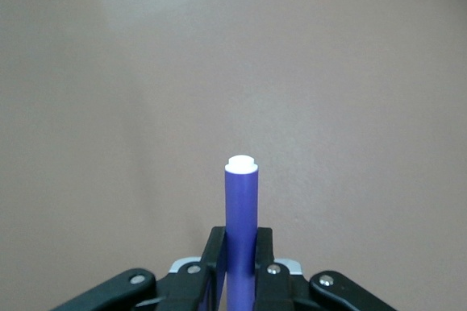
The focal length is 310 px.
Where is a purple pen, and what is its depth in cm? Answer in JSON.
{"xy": [240, 167], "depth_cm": 14.0}
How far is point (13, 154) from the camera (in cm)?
33.5
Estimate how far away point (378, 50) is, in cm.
39.2
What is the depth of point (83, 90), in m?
0.361
